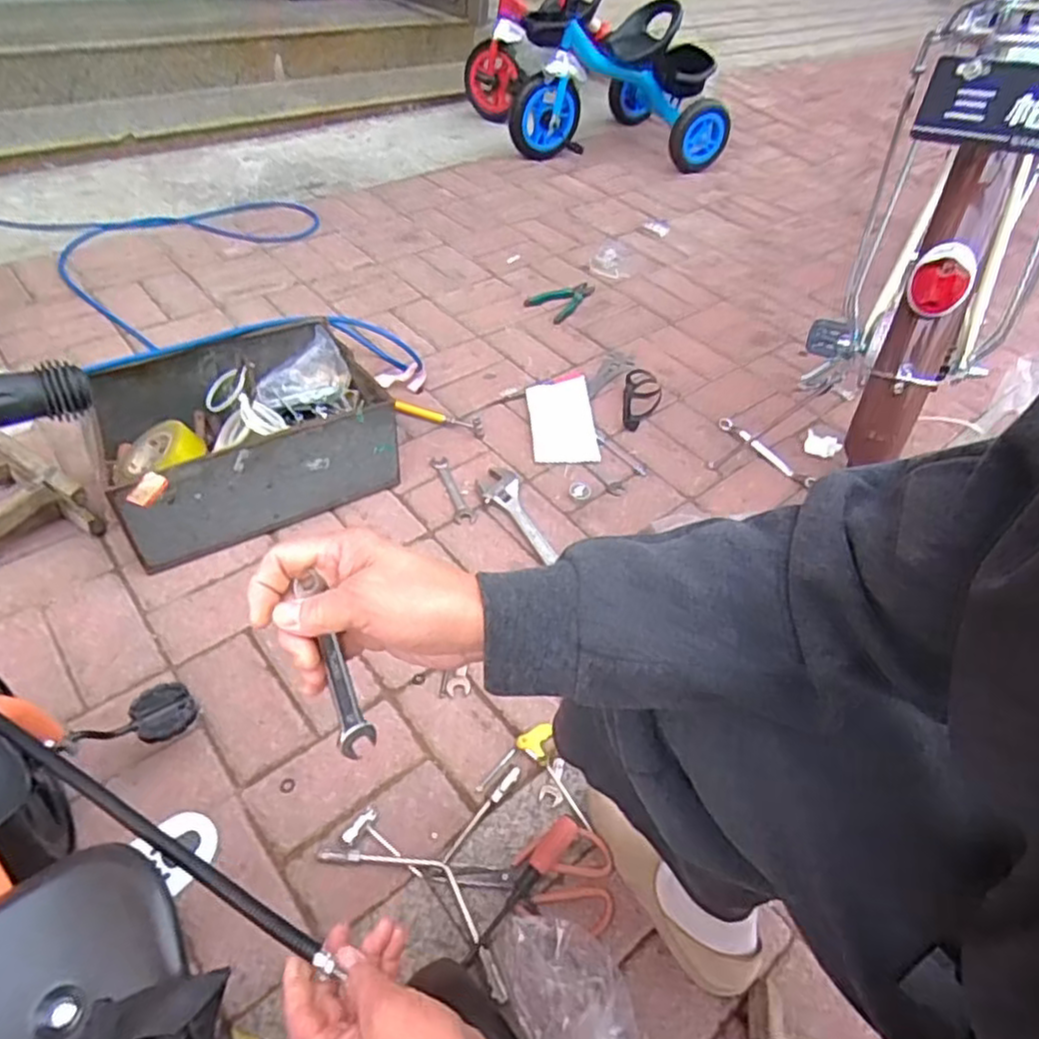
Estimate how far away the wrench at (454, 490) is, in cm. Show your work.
Opposite edges: (438, 458), (466, 520)
Actual span across the line of sight ≈ 11.4 cm
Span in the image = √((466 − 438)² + (520 − 458)²) = 68 px
Focal length ≈ 680 px
Depth = focal length × actual span / span in the image = 680 × 11.4 / 68 = 114.0 cm
